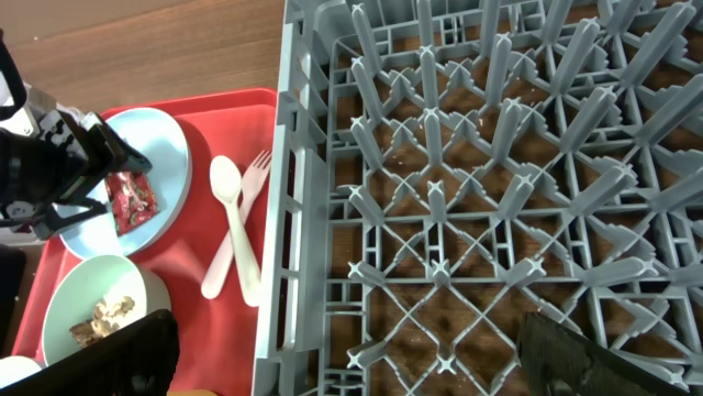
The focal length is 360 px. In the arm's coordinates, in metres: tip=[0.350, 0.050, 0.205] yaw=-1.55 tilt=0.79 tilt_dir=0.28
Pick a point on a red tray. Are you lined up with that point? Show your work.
Red tray: at (225, 120)
Going straight down, the gripper lands at: (411, 322)
Error right in the image ≈ -0.203 m
Error up in the image ≈ 0.215 m
Image right, in the arm's axes = (cos(yaw), sin(yaw)) = (cos(-1.55), sin(-1.55)) = (0.021, -1.000)
Image up, in the arm's axes = (-sin(yaw), cos(yaw)) = (1.000, 0.021)
Move = error right × image right + error up × image up = -0.203 × (0.021, -1.000) + 0.215 × (1.000, 0.021) = (0.211, 0.208) m
Goal = tip + move = (0.350, 0.050) + (0.211, 0.208) = (0.561, 0.258) m
Distance to move = √(0.211² + 0.208²) = 0.296 m
Lined up (within 0.02 m)? 0.296 ≥ 0.02, so no
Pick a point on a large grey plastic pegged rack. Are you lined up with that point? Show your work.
Large grey plastic pegged rack: at (601, 117)
Going straight down, the gripper lands at: (411, 322)
Error right in the image ≈ 0.135 m
Error up in the image ≈ 0.128 m
Image right, in the arm's axes = (cos(yaw), sin(yaw)) = (cos(-1.55), sin(-1.55)) = (0.021, -1.000)
Image up, in the arm's axes = (-sin(yaw), cos(yaw)) = (1.000, 0.021)
Move = error right × image right + error up × image up = 0.135 × (0.021, -1.000) + 0.128 × (1.000, 0.021) = (0.131, -0.132) m
Goal = tip + move = (0.350, 0.050) + (0.131, -0.132) = (0.481, -0.082) m
Distance to move = √(0.131² + (-0.132)²) = 0.186 m
Lined up (within 0.02 m)? 0.186 ≥ 0.02, so no
